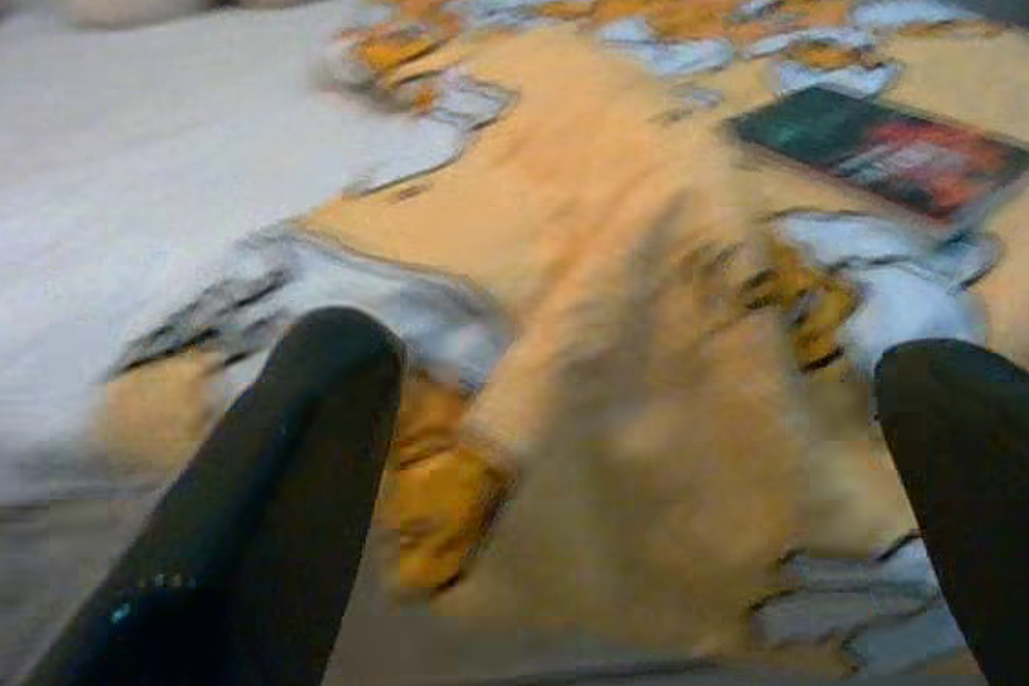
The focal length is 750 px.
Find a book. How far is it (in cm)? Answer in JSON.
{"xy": [938, 171], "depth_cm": 51.7}
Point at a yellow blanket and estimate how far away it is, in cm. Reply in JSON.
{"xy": [662, 467], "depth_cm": 44.4}
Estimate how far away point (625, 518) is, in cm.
45.9
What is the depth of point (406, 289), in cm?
45.4
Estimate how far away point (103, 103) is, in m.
0.90
